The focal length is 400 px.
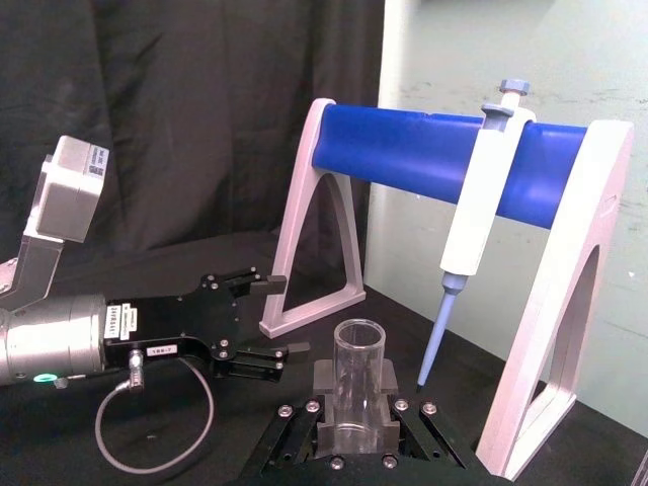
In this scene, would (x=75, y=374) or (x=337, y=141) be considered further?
(x=337, y=141)

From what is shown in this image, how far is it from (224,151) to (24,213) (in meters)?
0.328

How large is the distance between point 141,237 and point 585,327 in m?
0.672

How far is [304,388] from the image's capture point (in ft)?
1.361

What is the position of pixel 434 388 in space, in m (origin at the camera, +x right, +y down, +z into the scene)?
(0.120, 0.155, 0.425)

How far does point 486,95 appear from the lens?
2.329 ft

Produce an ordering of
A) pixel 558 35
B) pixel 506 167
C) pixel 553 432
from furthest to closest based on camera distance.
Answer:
1. pixel 558 35
2. pixel 553 432
3. pixel 506 167

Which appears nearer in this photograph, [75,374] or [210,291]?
[75,374]

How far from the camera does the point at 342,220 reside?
52.4 centimetres

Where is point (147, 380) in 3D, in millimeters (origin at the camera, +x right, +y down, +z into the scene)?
(-182, 142, 411)

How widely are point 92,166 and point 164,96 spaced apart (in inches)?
19.93

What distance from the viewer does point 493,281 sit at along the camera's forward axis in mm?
794

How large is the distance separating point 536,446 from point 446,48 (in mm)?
680

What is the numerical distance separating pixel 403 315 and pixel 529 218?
0.300m

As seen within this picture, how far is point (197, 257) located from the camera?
702 millimetres

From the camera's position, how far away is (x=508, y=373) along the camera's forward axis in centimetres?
28.3

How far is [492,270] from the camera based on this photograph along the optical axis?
0.790 m

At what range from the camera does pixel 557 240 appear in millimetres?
256

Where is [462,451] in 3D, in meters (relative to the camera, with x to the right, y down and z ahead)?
(0.040, 0.060, 0.115)

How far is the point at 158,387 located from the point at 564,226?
1.273ft

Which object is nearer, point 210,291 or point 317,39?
point 210,291

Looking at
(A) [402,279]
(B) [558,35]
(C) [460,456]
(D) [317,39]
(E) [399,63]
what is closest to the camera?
(C) [460,456]

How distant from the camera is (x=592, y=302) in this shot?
322 mm
